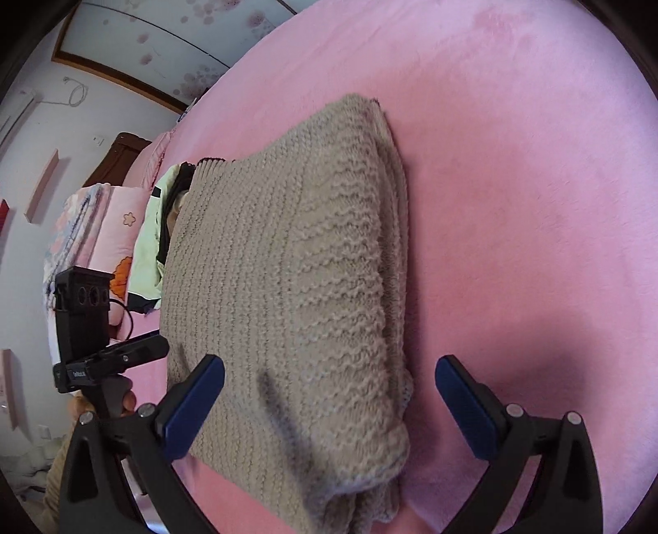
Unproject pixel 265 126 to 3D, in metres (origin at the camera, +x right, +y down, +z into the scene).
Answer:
(-0.091, -0.223, 0.299)

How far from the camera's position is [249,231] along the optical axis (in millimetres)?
168

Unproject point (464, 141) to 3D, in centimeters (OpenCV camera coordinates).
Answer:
(8.5, -9.0, 12.5)

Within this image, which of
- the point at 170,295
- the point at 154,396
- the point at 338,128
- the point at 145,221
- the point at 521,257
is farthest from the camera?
the point at 145,221

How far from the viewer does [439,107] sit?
0.14 m

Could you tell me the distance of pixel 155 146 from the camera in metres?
1.08

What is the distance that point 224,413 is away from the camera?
0.509ft

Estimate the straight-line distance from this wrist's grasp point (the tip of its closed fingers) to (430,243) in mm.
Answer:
79

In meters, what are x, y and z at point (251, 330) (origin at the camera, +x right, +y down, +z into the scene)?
(-0.045, 0.027, 0.139)

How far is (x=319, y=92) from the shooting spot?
24.1 centimetres

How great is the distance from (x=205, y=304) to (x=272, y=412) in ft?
0.31

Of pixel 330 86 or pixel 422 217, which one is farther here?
pixel 330 86

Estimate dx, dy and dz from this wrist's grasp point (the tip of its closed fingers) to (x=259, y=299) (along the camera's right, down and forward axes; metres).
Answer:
(-0.042, -0.027, 0.012)

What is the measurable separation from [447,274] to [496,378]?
0.193 ft

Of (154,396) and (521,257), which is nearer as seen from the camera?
(521,257)

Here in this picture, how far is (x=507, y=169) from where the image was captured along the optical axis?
0.346 feet

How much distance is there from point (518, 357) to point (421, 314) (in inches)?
2.23

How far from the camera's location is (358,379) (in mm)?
88

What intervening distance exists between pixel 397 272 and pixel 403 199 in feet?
0.16

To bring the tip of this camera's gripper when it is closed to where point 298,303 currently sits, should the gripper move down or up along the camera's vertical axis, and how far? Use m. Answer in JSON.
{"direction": "up", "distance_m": 0.027}

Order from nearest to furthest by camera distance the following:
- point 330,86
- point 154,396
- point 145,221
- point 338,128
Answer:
point 338,128, point 330,86, point 154,396, point 145,221

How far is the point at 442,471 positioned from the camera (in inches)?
3.71

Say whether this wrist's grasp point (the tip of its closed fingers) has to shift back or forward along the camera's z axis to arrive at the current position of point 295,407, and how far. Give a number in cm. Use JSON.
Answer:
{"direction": "back", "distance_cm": 2.3}

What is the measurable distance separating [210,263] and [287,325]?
10.0 cm

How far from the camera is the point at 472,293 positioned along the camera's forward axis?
0.362ft

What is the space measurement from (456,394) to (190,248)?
0.23 meters

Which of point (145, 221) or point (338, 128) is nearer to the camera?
point (338, 128)
